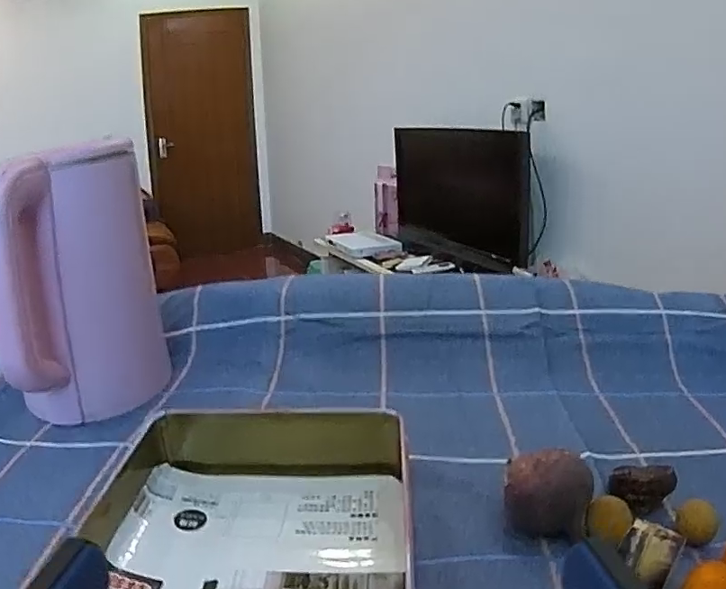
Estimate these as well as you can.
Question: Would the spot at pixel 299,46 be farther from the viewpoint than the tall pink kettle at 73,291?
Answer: Yep

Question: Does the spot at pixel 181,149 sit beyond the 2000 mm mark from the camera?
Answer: Yep

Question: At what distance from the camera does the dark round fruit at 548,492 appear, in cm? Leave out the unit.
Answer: 25.0

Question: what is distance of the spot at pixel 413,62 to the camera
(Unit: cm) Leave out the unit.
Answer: 230.9

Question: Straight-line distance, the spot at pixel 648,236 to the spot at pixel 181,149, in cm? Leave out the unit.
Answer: 359.0

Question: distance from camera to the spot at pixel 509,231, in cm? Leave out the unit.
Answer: 173.7

